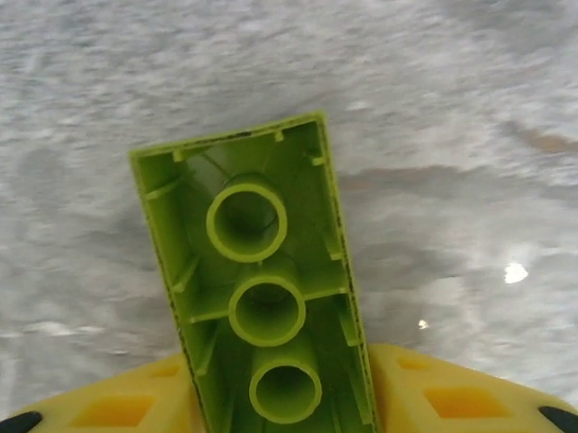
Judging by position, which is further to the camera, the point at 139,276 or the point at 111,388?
the point at 139,276

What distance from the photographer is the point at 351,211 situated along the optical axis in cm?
9.1

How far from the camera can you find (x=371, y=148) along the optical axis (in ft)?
0.290

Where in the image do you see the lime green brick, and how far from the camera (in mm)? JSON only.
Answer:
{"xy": [262, 295], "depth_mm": 88}

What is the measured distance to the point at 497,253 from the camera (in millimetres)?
95

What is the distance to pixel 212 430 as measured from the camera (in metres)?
0.080

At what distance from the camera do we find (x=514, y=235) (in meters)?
0.094

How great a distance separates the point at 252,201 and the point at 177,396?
0.039 metres

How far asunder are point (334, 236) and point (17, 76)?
72 mm

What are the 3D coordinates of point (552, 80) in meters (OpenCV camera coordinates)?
(0.055, -0.029, 0.087)

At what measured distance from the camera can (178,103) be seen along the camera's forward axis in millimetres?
85

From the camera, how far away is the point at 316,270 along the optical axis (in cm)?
8.6

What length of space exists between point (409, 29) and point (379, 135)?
2.2cm

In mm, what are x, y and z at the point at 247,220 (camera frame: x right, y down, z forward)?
(-9, 1, 86)

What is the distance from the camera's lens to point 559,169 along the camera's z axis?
3.58 inches
